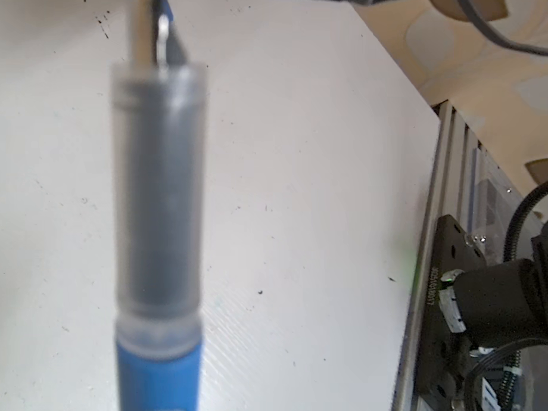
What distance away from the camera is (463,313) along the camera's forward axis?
390 millimetres

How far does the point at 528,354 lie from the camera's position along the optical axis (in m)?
0.50

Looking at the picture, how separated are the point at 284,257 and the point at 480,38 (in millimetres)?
442

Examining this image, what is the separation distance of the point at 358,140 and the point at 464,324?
0.17m

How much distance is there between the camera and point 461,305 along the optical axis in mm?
393

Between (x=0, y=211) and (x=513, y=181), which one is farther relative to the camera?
(x=513, y=181)

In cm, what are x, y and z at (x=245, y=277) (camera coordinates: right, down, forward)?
(-2.1, 4.4, 26.1)

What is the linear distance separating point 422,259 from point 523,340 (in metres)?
0.10

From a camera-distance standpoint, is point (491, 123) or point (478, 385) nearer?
point (478, 385)

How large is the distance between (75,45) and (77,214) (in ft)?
0.34

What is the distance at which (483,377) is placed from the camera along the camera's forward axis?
0.43m

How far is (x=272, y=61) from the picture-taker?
373 mm

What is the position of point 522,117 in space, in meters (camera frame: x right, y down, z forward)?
(0.304, -0.104, 0.641)

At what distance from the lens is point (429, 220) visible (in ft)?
1.54

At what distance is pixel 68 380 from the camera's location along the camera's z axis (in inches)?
6.31

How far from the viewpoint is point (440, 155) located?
0.55m

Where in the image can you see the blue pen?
(159,375)

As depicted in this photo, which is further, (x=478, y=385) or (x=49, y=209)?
(x=478, y=385)
